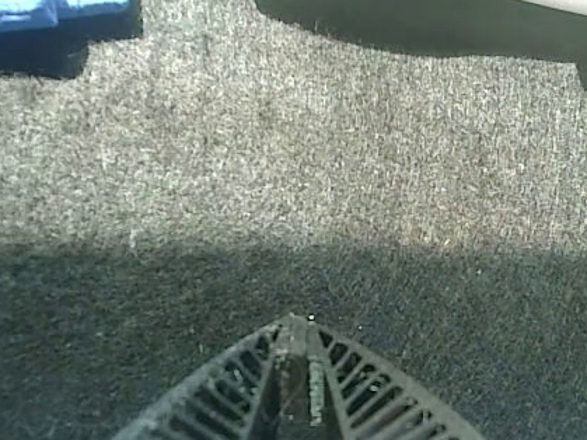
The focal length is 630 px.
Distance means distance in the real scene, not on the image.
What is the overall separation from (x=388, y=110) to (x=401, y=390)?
0.276 feet

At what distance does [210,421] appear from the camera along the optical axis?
101mm

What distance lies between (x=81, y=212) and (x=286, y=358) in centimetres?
6.1

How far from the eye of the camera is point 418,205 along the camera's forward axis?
16.4cm

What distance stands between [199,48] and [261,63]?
0.016m

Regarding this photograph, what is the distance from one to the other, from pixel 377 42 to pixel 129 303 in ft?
0.305

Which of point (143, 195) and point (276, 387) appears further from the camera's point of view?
point (143, 195)

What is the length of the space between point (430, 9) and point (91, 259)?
0.112 m

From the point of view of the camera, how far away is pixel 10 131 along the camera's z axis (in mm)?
149

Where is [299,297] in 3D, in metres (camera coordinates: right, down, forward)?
(0.001, 0.019, 0.153)

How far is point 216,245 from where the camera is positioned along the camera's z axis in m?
0.152

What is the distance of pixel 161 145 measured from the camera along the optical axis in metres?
0.155

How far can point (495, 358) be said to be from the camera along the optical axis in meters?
0.159

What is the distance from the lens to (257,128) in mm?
160

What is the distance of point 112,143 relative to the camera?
6.00 inches

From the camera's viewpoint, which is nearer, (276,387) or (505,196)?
(276,387)

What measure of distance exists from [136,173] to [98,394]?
0.166ft

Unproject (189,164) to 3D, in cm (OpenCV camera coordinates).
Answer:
(-2.5, -1.3, 15.5)

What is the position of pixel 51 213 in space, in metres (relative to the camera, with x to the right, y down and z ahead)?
(-0.054, -0.001, 0.147)

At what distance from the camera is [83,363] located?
14.1cm
